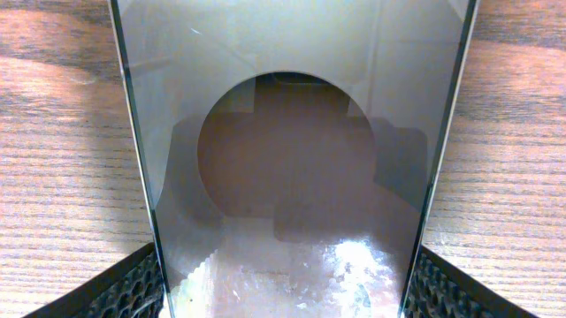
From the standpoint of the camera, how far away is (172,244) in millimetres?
88

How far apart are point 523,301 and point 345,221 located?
0.258ft

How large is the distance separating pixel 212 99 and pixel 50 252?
0.263ft

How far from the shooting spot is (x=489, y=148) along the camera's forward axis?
0.267ft

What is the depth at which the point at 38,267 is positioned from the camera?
9.9 cm

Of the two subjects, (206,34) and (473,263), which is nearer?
(206,34)

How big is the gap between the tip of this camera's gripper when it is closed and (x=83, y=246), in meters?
0.067

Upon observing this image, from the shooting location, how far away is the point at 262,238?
0.287 ft

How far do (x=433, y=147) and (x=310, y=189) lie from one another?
0.120 feet

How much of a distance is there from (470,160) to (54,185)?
12.5cm

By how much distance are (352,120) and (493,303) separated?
0.051 metres

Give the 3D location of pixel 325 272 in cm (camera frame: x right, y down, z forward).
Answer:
(1.3, 3.6, 9.1)

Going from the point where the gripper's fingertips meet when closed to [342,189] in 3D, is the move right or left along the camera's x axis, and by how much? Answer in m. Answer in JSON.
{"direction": "right", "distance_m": 0.017}

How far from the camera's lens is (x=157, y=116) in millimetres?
76

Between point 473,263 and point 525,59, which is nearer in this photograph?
point 525,59

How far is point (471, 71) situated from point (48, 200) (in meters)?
0.128

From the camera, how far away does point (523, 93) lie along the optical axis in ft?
0.247

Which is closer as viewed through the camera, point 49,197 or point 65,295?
point 65,295

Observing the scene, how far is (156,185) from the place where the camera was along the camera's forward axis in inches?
3.25

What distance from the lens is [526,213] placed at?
3.52 inches

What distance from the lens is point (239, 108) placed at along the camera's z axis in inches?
2.95

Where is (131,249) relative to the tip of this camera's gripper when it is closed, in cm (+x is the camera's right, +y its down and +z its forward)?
(-5.1, -0.3, 0.0)

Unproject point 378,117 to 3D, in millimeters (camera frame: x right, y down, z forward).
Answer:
(24, -11, 76)

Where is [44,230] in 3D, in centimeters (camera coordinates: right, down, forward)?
(-7.9, 2.3, 9.3)
